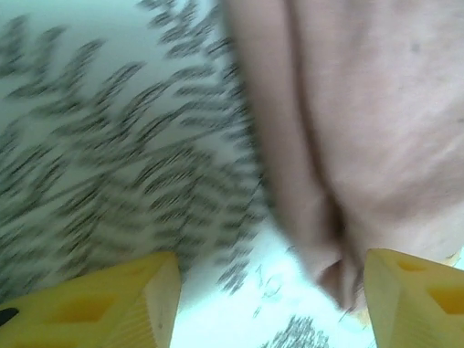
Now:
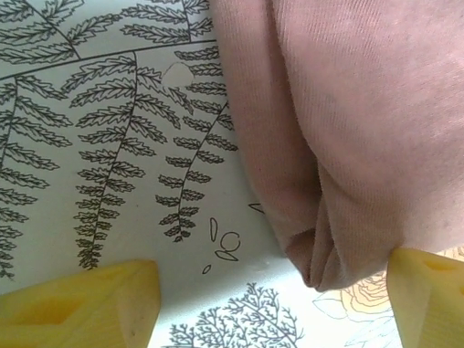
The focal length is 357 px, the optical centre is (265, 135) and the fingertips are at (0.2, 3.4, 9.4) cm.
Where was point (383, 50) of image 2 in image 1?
[384, 114]
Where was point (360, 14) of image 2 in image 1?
[368, 91]
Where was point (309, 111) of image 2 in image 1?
[334, 171]
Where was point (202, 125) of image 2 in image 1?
[247, 191]
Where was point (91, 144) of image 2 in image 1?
[162, 224]
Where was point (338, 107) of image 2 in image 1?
[354, 165]
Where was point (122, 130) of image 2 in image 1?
[186, 208]
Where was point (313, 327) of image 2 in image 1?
[341, 342]
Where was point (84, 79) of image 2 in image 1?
[152, 171]
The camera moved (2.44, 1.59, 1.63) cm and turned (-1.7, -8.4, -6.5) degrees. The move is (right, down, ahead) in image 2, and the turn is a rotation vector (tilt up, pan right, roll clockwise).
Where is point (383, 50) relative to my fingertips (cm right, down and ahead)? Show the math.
Same point in image 1: (384, 114)
Lens distortion: small
Corrected for the turn = (384, 114) rotated by (1.7, 8.4, 6.5) degrees = (448, 119)
Shift in y = 119 - 50 = 69 px
Pixels from centre = 119 - 135 = -16 px
Depth = (focal length * move down - pixels from centre * move ahead) / shift = (357 * 1.59 - (-16) * 1.63) / 69 = (567.63 - (-26.08)) / 69 = 593.71 / 69 = 8.6 cm
Right of the camera = (x - centre x) * depth / focal length = (383 - 265) * 8.6 / 357 = 2.8 cm
Down from the camera = (y - centre y) * depth / focal length = (50 - 135) * 8.6 / 357 = -2.0 cm
Offset = (right, down, depth) - fingertips = (2.8, -2.0, 8.6) - (0.2, 3.4, 9.4) = (2.6, -5.4, -0.8) cm
If I closed now, would that point be between the fingertips? no
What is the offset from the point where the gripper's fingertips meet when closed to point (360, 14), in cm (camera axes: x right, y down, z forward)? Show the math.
Same point in image 1: (368, 91)
Lens distortion: small
Corrected for the turn = (368, 91) rotated by (1.7, 8.4, 6.5) degrees = (433, 93)
Shift in y = 93 - 14 = 79 px
Pixels from centre = 93 - 135 = -42 px
Depth = (focal length * move down - pixels from centre * move ahead) / shift = (357 * 1.59 - (-42) * 1.63) / 79 = (567.63 - (-68.46)) / 79 = 636.09 / 79 = 8.1 cm
Right of the camera = (x - centre x) * depth / focal length = (360 - 265) * 8.1 / 357 = 2.2 cm
Down from the camera = (y - centre y) * depth / focal length = (14 - 135) * 8.1 / 357 = -2.7 cm
Offset = (right, down, depth) - fingertips = (2.2, -2.7, 8.1) - (0.2, 3.4, 9.4) = (2.0, -6.1, -1.3) cm
If I closed now, would that point be between the fingertips? no
